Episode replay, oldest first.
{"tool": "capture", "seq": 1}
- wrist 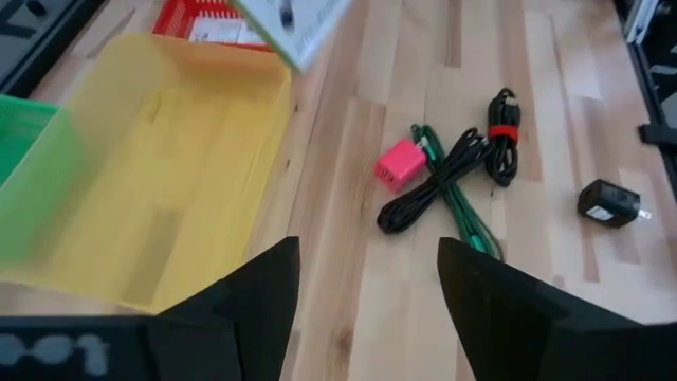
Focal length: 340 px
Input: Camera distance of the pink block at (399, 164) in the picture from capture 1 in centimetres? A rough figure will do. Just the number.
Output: 33
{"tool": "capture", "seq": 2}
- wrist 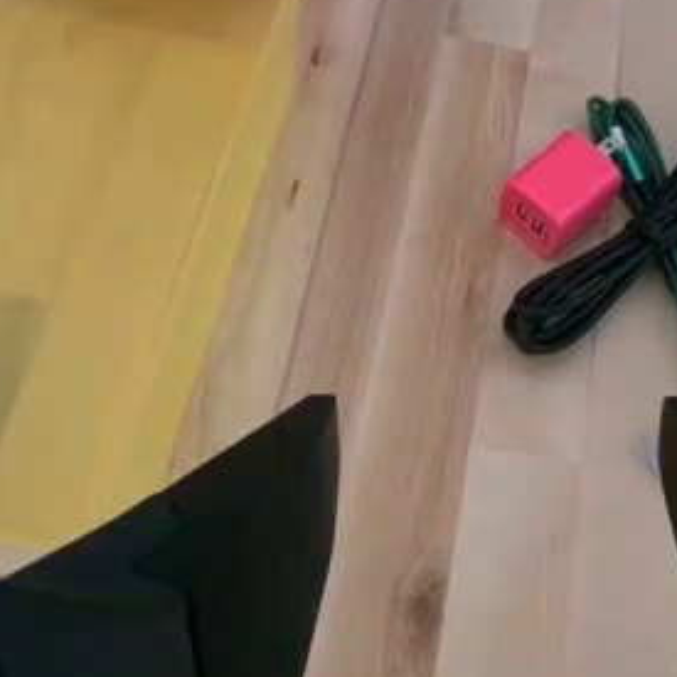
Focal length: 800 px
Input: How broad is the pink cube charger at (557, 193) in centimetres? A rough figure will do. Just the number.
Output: 4
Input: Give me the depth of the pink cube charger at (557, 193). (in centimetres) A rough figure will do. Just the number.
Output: 33
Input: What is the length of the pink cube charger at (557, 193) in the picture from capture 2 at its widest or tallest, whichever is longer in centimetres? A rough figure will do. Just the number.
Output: 7
